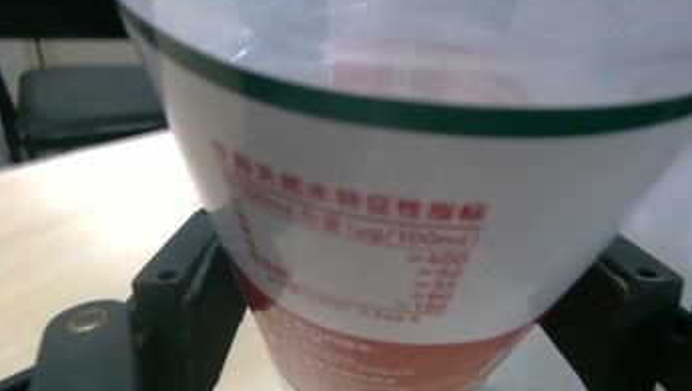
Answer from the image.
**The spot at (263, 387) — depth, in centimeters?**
The depth of the spot at (263, 387) is 28.1cm.

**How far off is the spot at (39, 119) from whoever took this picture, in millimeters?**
The z-distance from the camera to the spot at (39, 119) is 943mm.

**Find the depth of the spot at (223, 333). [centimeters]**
In this image, the depth of the spot at (223, 333) is roughly 8.3cm.

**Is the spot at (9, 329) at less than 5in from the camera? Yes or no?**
no

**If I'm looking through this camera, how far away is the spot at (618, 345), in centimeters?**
The estimated depth of the spot at (618, 345) from the camera is 7.3cm.

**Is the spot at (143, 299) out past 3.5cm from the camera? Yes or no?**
yes

